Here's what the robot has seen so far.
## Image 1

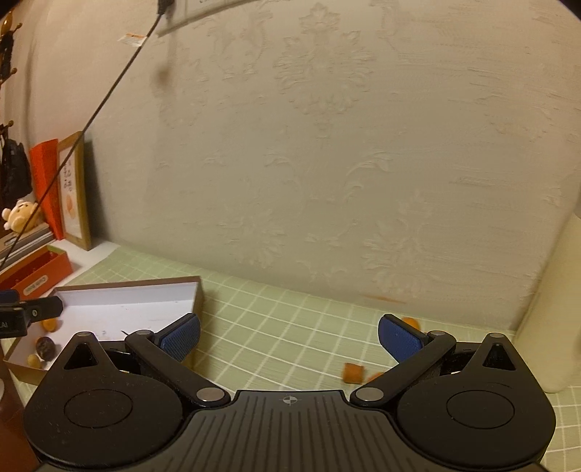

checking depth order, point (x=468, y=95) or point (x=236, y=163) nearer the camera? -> point (x=468, y=95)
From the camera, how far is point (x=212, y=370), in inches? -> 12.0 inches
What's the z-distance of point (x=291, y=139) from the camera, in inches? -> 14.4 inches
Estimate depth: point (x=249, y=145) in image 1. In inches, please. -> 15.6 inches
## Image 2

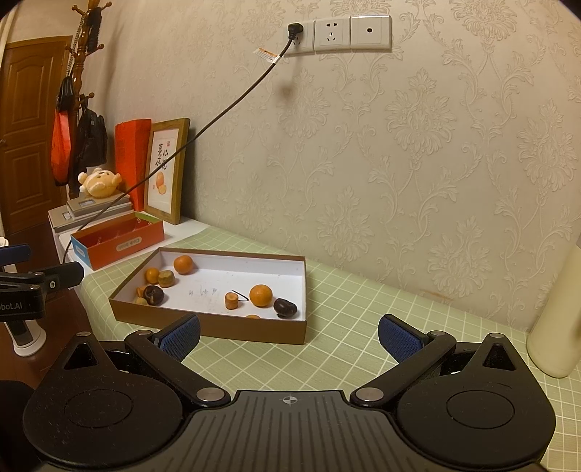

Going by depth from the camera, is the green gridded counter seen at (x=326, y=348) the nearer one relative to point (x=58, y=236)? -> yep
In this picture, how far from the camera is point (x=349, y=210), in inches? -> 22.5 inches
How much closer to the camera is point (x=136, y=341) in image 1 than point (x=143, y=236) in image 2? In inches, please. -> 22.1 inches
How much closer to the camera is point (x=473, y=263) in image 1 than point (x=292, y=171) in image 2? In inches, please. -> 11.9 inches
